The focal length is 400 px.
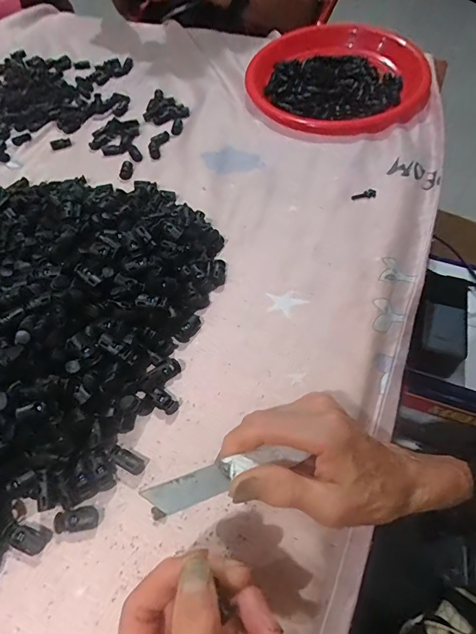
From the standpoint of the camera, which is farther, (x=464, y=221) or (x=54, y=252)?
(x=464, y=221)

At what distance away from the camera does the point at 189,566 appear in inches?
7.76

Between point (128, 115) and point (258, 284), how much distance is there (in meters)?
0.378

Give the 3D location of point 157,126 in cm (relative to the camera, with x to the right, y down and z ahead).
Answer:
(-11.5, -27.4, 57.5)

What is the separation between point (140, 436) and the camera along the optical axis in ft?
1.016

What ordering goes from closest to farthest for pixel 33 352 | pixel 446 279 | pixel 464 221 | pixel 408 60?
pixel 33 352 → pixel 446 279 → pixel 408 60 → pixel 464 221

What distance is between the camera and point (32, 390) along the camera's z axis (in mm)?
289

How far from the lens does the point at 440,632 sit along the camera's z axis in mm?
323

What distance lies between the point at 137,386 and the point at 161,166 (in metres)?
0.320

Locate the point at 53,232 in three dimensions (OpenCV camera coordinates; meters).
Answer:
(-0.174, -0.080, 0.376)

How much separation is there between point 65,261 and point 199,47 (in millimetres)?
603

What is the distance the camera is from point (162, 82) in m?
0.652

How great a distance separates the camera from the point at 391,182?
0.474 meters

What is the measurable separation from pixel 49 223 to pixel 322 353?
0.285 meters

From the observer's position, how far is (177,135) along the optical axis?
57.2 centimetres

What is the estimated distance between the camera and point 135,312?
0.342 m

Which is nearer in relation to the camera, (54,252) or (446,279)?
(54,252)

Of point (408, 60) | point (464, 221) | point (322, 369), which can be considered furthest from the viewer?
point (464, 221)

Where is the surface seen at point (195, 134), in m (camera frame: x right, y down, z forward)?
(-0.059, -0.253, 0.553)

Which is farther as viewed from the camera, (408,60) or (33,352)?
(408,60)

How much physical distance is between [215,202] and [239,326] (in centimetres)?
18.3

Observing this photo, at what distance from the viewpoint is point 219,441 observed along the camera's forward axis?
30.7 centimetres
